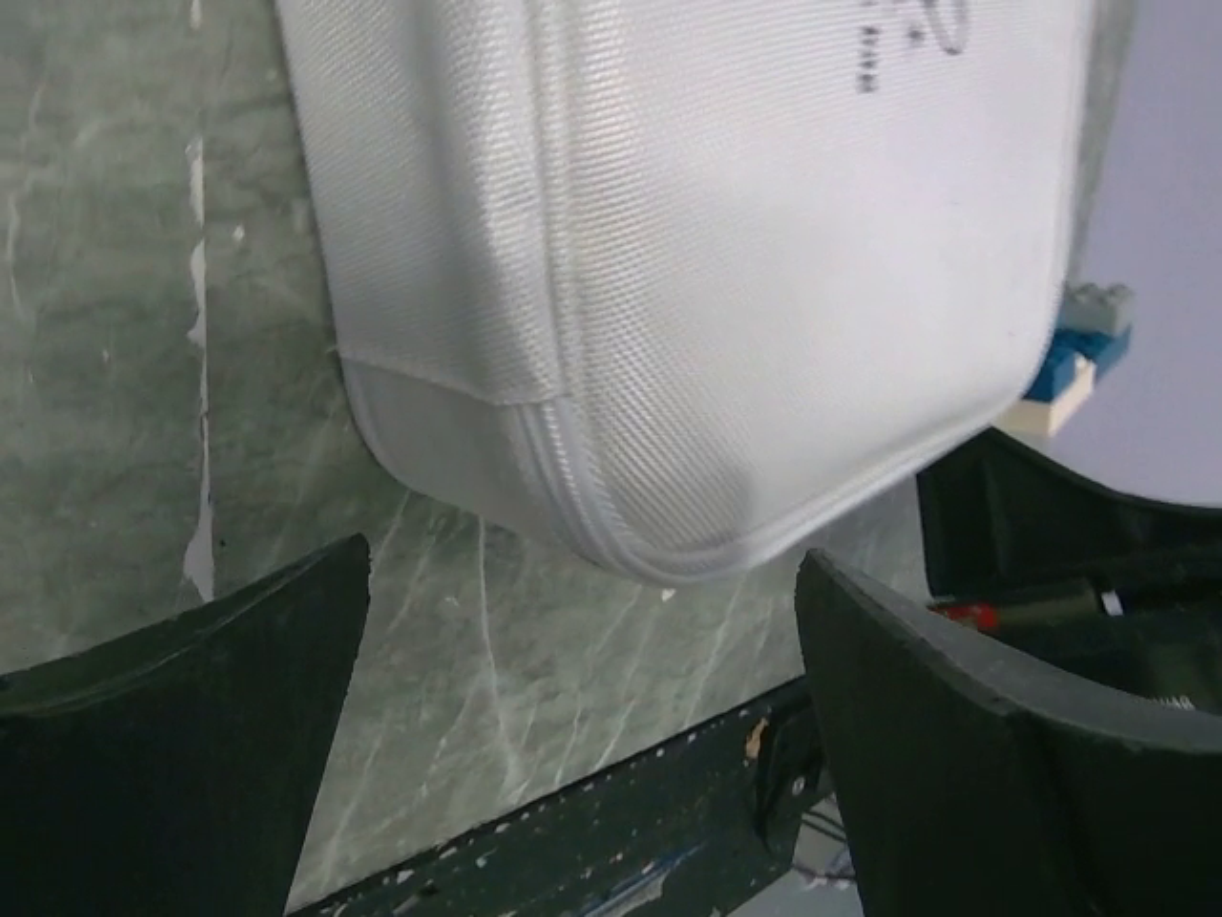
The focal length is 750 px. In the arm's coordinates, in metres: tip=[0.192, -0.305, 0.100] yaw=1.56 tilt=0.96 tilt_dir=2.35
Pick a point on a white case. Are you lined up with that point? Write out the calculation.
White case: pixel (684, 268)
Where the gripper would land, going straight down: (578, 552)
Gap right in the picture ≈ 0.016 m
Gap up in the picture ≈ 0.055 m
Picture right, in the arm's axes = (cos(yaw), sin(yaw)) = (cos(1.56), sin(1.56)) = (0.011, 1.000)
Picture up, in the arm's axes = (-sin(yaw), cos(yaw)) = (-1.000, 0.011)
Move = gap right × picture right + gap up × picture up = 0.016 × (0.011, 1.000) + 0.055 × (-1.000, 0.011) = (-0.055, 0.017) m
Target = tip + move = (0.192, -0.305) + (-0.055, 0.017) = (0.137, -0.288) m
Length of the move = √((-0.055)² + 0.017²) = 0.058 m
Lined up (within 0.02 m)? 0.058 ≥ 0.02, so no
